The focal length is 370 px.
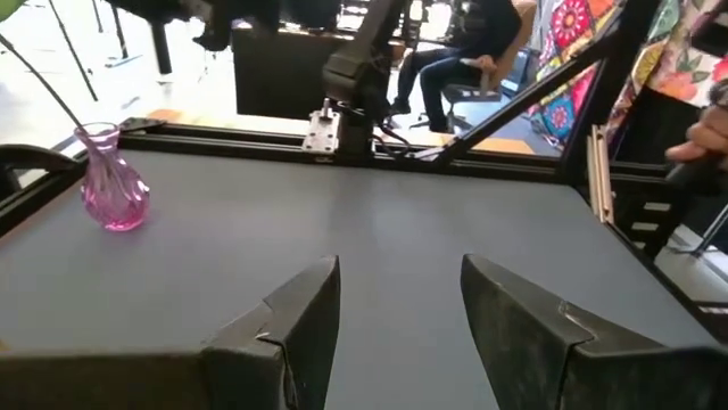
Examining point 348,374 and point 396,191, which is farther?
point 396,191

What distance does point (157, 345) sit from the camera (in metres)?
0.291

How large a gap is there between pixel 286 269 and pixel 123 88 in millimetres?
3686

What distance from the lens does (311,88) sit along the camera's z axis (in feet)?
5.282

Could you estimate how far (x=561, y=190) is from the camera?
0.596 meters

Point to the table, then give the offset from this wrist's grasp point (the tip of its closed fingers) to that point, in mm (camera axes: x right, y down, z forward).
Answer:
(398,251), offset (25, 30, 314)

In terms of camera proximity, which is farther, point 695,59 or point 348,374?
point 695,59

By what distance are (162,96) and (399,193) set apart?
331.8 cm

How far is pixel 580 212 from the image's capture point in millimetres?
545

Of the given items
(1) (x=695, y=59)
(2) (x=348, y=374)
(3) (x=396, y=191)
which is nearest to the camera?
(2) (x=348, y=374)

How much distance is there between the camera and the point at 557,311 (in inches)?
2.74

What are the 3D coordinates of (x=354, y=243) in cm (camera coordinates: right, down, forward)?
(-1.6, 4.0, 42.7)

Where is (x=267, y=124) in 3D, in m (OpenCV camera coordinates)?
(-0.185, -0.155, 0.681)

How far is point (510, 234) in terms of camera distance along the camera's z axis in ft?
1.562

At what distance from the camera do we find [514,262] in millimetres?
429

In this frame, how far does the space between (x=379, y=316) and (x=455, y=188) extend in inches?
11.38

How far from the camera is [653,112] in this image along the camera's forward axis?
225.0cm

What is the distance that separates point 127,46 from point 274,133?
413.1 centimetres
